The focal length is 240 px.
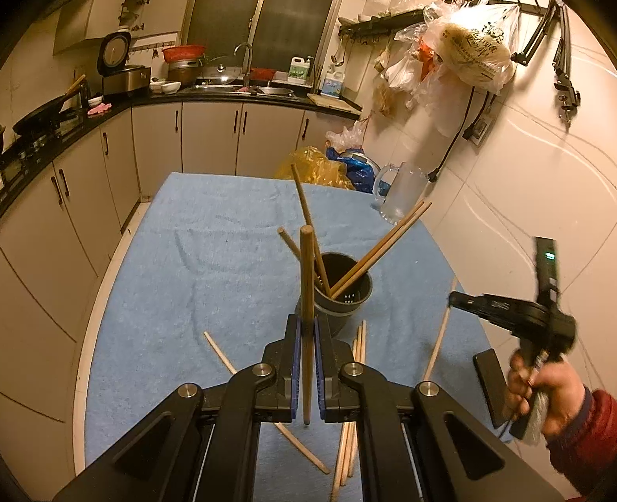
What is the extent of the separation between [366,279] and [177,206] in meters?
0.399

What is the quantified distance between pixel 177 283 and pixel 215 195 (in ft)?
0.808

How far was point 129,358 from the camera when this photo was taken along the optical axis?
22.5 centimetres

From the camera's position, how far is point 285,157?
4.816 ft

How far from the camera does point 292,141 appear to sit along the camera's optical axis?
139.5cm

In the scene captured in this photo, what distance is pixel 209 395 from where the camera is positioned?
2.59 inches

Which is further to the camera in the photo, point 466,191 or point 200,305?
point 466,191

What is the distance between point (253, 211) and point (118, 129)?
1199mm

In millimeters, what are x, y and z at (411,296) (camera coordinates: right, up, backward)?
(198, -87, -429)

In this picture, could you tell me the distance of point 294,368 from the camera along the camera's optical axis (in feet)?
0.268

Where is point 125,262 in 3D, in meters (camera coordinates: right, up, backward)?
(-0.307, -0.017, -0.321)

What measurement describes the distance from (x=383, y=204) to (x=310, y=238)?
22.28 inches

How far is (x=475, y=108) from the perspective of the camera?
20.41 inches

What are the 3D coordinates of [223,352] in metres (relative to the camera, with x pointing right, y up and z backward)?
(-0.109, -0.129, -0.276)

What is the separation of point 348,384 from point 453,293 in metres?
0.278

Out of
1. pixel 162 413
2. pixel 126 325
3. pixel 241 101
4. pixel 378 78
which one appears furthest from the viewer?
pixel 241 101

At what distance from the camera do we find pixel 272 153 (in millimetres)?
1434

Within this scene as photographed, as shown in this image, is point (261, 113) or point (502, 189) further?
point (261, 113)

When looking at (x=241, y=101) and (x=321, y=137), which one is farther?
(x=321, y=137)

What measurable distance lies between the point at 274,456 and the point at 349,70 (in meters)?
1.956

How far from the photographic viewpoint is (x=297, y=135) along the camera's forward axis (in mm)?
1369

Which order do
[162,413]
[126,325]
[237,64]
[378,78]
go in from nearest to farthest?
[162,413], [126,325], [378,78], [237,64]

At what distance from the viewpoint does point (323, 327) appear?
4.28 inches
